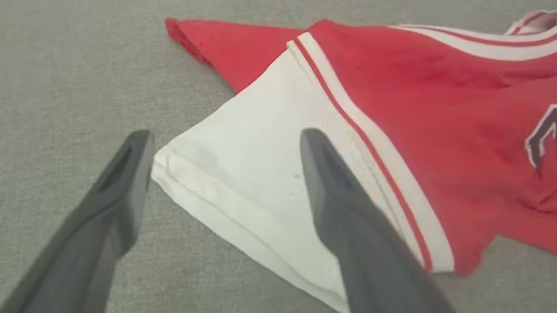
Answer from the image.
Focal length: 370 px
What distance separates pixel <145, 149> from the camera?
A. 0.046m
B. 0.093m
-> B
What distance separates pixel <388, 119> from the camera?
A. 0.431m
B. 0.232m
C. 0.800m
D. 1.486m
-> B
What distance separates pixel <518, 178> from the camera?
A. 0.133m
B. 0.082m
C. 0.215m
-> C
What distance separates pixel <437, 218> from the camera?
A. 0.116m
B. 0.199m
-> B
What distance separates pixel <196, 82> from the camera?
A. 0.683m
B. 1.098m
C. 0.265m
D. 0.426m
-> C
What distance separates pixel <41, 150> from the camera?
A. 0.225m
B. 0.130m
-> A
